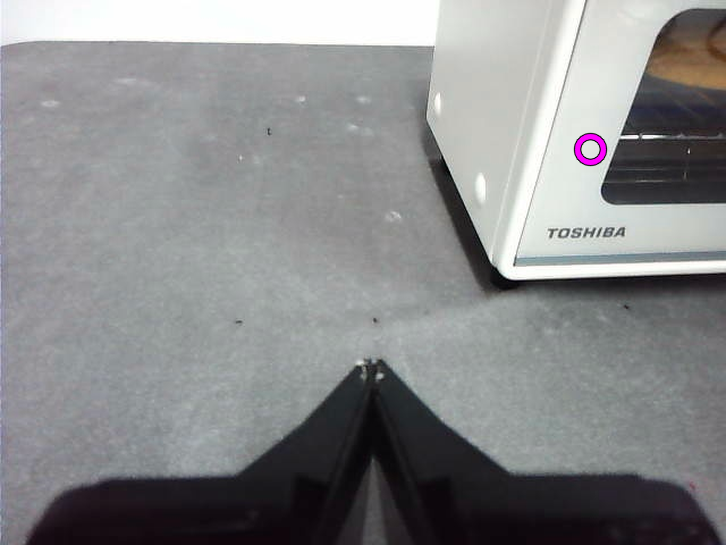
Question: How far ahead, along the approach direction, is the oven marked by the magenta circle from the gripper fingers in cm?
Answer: Approximately 12.4 cm.

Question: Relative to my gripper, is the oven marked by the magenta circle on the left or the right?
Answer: Right.

